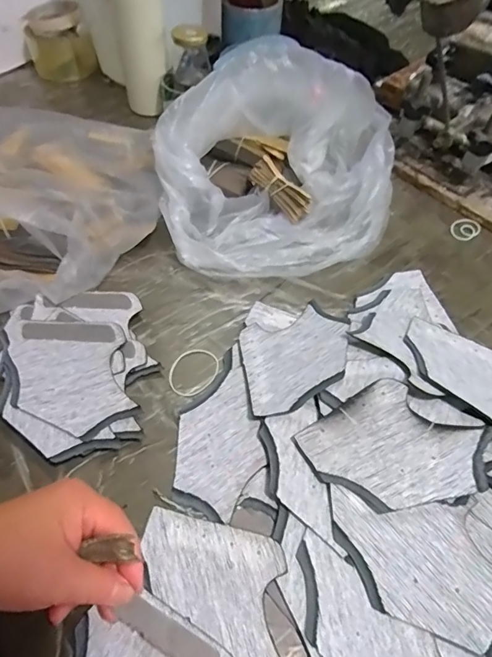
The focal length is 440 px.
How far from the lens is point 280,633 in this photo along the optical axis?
0.979 ft

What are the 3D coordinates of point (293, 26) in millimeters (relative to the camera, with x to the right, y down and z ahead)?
(88, -563, 816)

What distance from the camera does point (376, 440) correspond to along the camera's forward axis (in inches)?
14.02

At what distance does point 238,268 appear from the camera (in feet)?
1.600

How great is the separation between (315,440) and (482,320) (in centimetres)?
24.4

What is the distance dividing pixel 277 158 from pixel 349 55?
27.4cm

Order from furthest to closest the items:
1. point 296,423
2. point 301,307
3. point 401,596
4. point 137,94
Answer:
point 137,94, point 301,307, point 296,423, point 401,596

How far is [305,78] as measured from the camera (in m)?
0.482

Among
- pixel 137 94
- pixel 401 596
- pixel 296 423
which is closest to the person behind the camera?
pixel 401 596

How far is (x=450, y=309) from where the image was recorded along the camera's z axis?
0.476 meters

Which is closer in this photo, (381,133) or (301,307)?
(301,307)

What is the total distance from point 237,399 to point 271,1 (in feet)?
2.244

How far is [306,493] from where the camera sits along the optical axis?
345mm

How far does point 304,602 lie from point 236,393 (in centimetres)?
17.0

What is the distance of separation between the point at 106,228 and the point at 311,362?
267 millimetres

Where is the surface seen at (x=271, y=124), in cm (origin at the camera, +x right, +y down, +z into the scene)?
(3.1, -24.8, 53.3)

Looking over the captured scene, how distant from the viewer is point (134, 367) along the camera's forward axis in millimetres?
410

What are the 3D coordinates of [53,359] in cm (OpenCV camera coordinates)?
(-17.7, 2.8, 40.2)

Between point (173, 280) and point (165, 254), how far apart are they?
0.137 feet

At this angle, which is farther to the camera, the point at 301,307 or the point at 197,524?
the point at 301,307

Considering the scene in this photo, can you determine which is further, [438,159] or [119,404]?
[438,159]

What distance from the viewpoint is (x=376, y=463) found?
346mm

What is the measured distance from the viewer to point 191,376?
1.371ft
